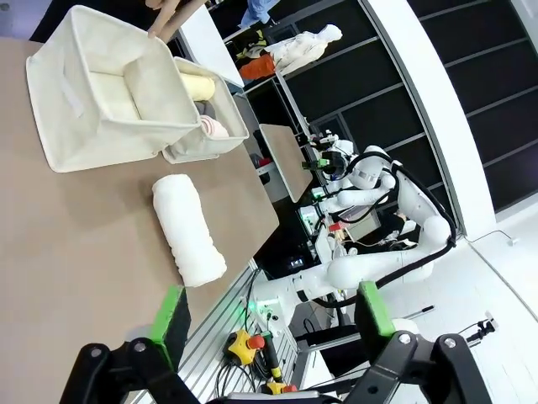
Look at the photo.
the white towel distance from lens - 52cm
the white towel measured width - 8cm
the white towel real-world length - 20cm
